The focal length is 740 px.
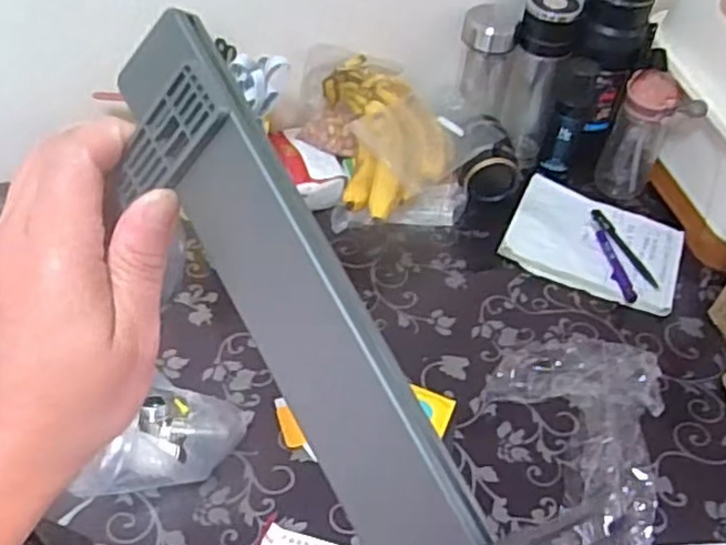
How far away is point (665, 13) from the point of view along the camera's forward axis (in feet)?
2.998

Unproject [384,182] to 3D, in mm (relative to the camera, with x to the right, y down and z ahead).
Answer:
(25, -100, 850)

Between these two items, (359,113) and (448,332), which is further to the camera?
(359,113)

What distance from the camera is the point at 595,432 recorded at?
27.70 inches

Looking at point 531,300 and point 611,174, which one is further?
point 611,174

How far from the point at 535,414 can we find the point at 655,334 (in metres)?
0.194

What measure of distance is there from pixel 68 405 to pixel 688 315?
2.599 feet

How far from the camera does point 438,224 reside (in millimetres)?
934

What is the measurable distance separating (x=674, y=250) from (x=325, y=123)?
0.460 metres

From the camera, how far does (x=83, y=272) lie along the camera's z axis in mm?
249

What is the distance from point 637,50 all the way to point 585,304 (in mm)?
315

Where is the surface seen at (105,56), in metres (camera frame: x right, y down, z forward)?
(-0.372, -0.311, 1.114)

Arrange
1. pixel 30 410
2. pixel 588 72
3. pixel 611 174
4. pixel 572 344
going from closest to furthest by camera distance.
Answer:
pixel 30 410, pixel 572 344, pixel 588 72, pixel 611 174

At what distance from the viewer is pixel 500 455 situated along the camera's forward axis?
71.7 cm

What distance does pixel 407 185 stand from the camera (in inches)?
34.01

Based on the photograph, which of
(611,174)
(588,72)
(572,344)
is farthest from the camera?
(611,174)

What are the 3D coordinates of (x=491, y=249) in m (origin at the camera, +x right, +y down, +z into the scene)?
(0.158, -0.027, 0.908)

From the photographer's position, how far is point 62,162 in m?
0.254

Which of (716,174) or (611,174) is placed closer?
(716,174)

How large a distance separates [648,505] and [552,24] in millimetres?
553

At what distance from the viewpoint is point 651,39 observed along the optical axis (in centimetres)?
91.1

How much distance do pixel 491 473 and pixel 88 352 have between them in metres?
0.531

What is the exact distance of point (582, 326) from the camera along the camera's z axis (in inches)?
32.81
